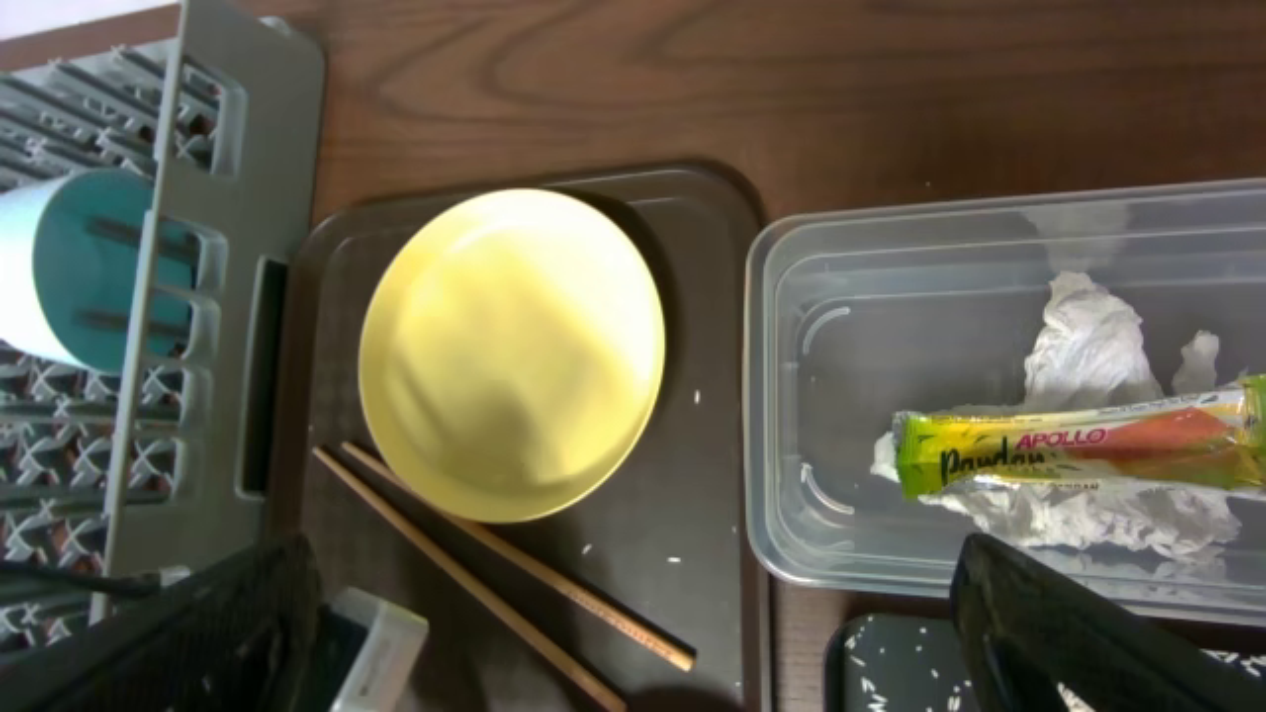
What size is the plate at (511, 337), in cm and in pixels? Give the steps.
Actual size ≈ 18.7 cm
Opposite edges: (511, 190), (511, 521)
Size in the image = 521 - 190 = 331 px
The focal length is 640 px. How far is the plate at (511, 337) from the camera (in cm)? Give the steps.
Distance from the camera = focal length × actual size / size in the image = 640 × 18.7 / 331 = 36.2 cm
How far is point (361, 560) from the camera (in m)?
0.38
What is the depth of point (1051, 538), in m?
0.26
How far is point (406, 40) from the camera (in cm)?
44.0
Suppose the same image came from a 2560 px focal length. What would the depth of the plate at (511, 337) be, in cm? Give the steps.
Distance from the camera = focal length × actual size / size in the image = 2560 × 18.7 / 331 = 144.6 cm
